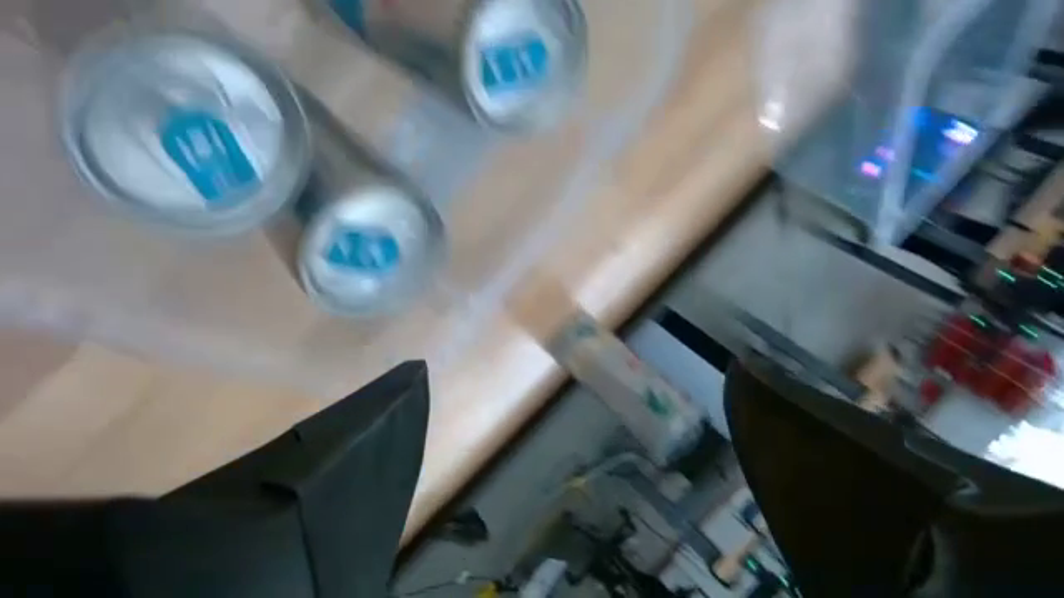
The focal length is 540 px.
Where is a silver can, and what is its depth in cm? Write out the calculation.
Location: (363, 243)
Opposite edges: (295, 273), (387, 168)
Span in pixels = √((387 − 295)² + (273 − 168)²) = 140 px
Actual span ≈ 4.6 cm
Distance from the camera = focal length × actual span ÷ span in pixels = 540 × 4.6 ÷ 140 = 17.7 cm
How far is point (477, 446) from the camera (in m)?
0.543
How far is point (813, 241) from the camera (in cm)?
311.7
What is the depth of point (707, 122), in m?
0.487
